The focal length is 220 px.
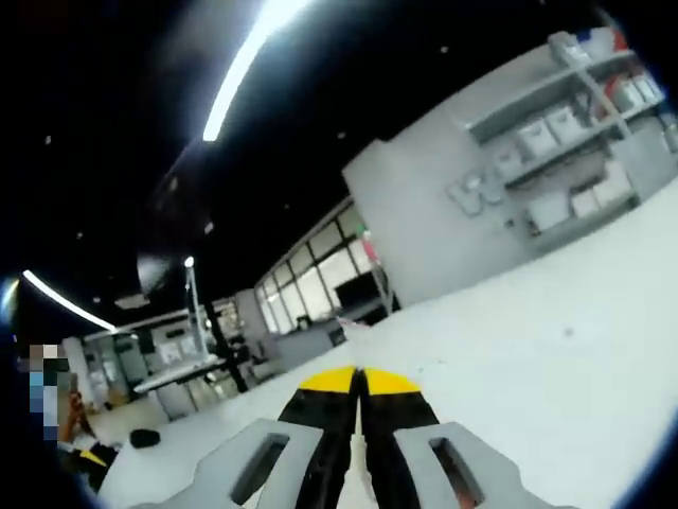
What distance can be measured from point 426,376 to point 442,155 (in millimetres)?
2633

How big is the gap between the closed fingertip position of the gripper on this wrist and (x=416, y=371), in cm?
25.8

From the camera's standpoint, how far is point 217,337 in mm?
612

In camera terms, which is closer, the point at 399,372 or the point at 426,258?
the point at 399,372

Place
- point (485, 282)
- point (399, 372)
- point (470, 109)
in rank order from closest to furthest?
point (399, 372) → point (485, 282) → point (470, 109)

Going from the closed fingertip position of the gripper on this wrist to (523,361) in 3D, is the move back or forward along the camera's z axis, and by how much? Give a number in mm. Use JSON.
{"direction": "forward", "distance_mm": 69}

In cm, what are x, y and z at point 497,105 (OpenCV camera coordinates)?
(165.1, -181.9, 169.6)

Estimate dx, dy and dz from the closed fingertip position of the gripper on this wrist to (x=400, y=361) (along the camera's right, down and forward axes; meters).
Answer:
(0.085, 0.140, 0.290)

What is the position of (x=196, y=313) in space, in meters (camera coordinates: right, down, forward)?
(-0.418, 0.131, 0.483)

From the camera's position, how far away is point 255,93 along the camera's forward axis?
4.931ft

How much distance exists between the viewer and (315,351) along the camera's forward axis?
2.070m

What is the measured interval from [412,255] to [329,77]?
222.2cm

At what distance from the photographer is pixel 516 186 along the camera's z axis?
1.778 meters

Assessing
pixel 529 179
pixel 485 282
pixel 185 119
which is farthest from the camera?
pixel 529 179

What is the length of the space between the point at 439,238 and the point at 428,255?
241mm

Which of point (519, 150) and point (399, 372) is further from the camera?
point (519, 150)

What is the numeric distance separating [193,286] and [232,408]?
336 mm

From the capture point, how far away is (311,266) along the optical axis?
4744 mm

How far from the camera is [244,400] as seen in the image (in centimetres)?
47.0

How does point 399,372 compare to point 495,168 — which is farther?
point 495,168

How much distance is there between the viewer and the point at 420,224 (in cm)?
258.3

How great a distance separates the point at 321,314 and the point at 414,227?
9.698 feet

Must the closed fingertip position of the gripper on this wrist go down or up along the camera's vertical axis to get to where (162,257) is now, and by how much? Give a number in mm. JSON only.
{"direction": "up", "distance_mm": 78}

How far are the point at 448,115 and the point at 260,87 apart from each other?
212.3cm

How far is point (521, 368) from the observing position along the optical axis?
0.186 metres

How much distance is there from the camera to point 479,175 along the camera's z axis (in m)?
2.070

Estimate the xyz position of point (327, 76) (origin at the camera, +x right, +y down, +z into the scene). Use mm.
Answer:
(-250, -1826, 1622)
